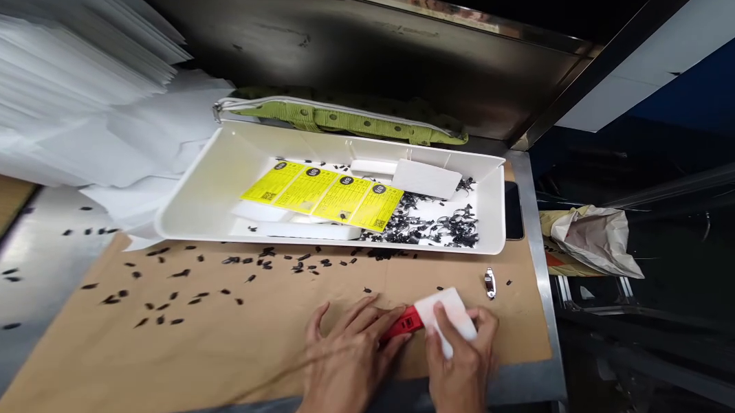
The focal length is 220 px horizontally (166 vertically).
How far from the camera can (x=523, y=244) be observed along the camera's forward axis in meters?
0.322

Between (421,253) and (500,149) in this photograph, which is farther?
(500,149)

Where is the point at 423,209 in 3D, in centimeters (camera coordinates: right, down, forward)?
(8.8, 0.8, 36.5)

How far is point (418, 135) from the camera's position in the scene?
294mm

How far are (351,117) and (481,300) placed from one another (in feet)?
1.226

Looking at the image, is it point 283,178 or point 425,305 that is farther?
point 283,178

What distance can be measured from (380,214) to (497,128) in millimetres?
324

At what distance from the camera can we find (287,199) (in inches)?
14.74

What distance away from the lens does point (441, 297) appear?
28.9cm

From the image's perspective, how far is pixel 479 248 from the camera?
32.1cm

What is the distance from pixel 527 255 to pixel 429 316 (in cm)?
19.7

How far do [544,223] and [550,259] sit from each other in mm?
284

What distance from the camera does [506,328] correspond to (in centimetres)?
27.2

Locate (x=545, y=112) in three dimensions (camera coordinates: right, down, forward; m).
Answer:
(0.293, -0.217, 0.299)

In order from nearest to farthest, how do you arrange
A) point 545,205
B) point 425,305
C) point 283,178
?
point 425,305, point 283,178, point 545,205

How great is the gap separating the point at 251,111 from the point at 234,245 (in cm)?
23.0

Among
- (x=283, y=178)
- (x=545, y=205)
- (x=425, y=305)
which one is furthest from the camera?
(x=545, y=205)

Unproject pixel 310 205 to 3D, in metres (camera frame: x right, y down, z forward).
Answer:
(-0.071, -0.003, 0.367)

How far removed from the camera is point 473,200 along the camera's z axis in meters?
0.358

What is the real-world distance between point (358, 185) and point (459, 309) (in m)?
0.265

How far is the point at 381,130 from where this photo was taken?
30.6 centimetres

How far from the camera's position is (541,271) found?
30.0cm

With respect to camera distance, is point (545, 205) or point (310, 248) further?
point (545, 205)
